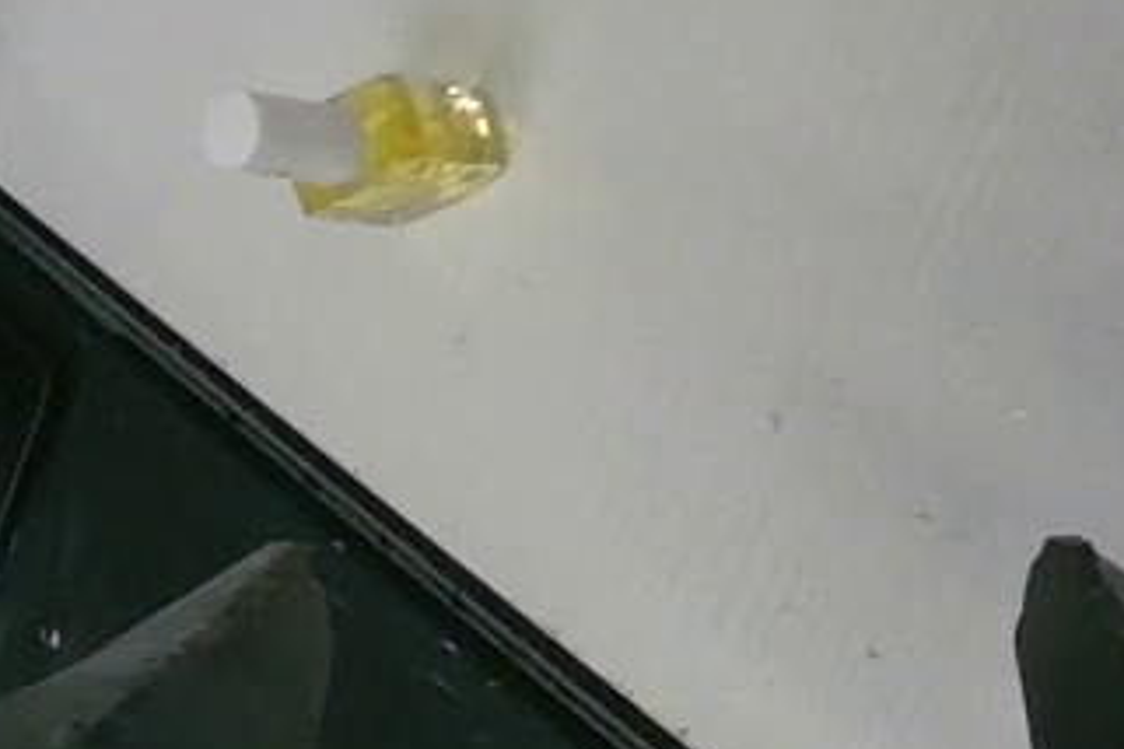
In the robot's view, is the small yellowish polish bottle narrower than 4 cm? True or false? True.
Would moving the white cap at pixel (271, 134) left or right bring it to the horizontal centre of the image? right
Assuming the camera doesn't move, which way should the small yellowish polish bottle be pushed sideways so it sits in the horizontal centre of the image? right
